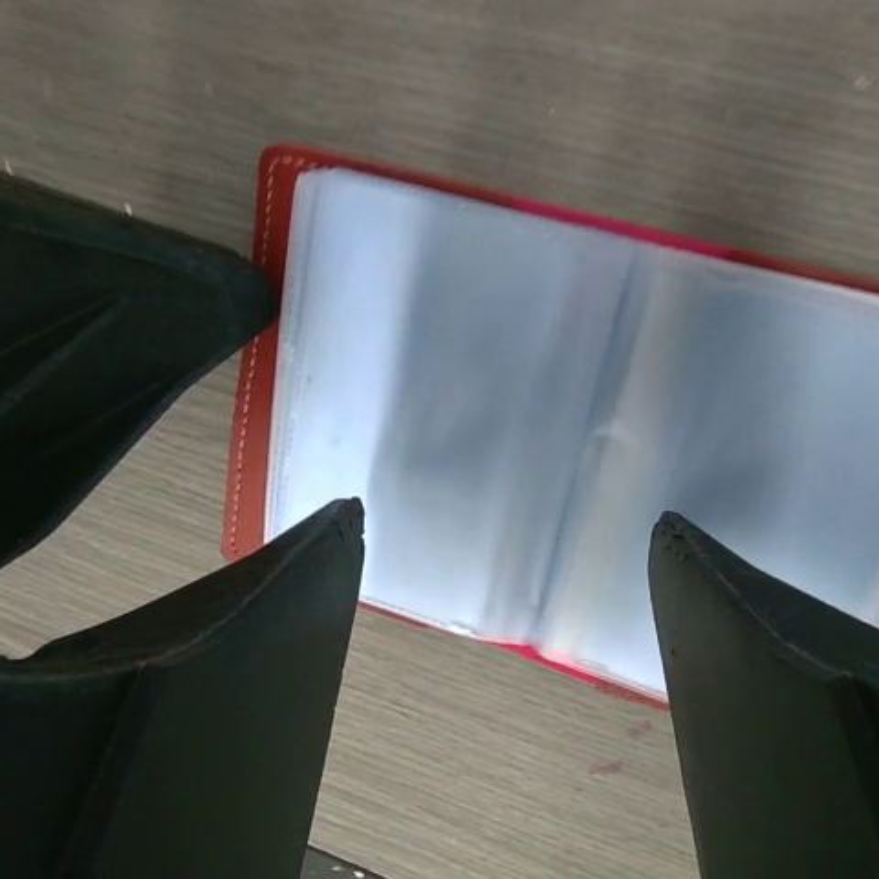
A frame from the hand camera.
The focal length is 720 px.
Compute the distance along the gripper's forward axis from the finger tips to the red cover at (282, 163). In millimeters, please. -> about 64 millimeters
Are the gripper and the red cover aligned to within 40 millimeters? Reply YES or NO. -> NO
